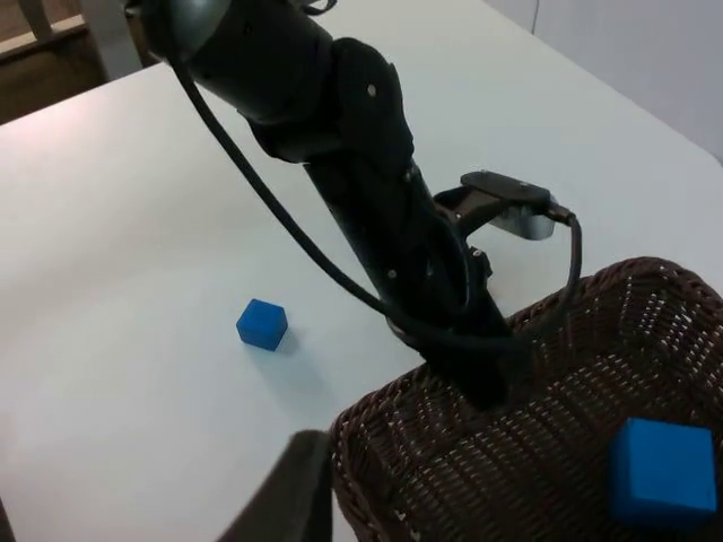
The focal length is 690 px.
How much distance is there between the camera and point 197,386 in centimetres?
54.7

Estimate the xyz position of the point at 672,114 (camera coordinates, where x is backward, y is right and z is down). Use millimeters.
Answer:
(-703, 316, -179)

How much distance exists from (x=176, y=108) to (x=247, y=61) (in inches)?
20.28

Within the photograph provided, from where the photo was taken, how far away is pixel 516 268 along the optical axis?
60.9 centimetres

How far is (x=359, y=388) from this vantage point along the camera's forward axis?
1.771 ft

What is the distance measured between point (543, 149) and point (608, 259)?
0.15m

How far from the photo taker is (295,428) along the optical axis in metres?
0.52

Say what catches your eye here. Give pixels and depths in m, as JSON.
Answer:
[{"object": "basket", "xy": [452, 475], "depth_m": 0.486}]

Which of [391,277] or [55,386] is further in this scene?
[55,386]

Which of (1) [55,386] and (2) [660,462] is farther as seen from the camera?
(1) [55,386]

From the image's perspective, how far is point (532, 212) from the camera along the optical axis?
423 millimetres

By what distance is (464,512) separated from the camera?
1.543ft

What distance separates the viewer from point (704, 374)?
1.622 feet

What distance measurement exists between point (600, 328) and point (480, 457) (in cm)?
13.3

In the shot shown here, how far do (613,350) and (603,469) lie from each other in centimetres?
9.9

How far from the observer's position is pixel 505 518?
0.47 m

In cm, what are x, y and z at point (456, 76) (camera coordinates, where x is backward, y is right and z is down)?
(-78.2, 10.9, -24.3)

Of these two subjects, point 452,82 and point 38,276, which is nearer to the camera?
point 38,276
